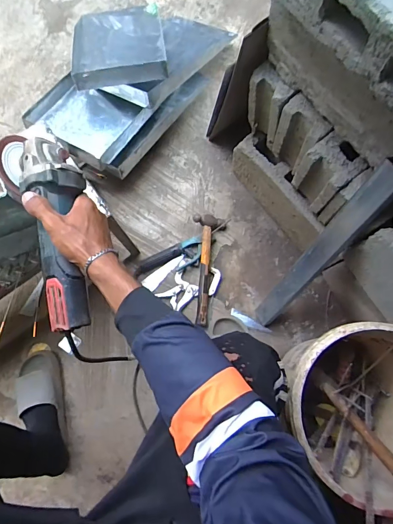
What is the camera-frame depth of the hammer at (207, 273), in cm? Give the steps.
Edges: (203, 214), (205, 328)
True span across the view ≈ 32.1 cm
Span in pixels = √((205 - 203)² + (328 - 214)²) = 114 px
Focal length ≈ 340 px
Distance from the camera = focal length × true span / span in pixels = 340 × 32.1 / 114 = 95.7 cm
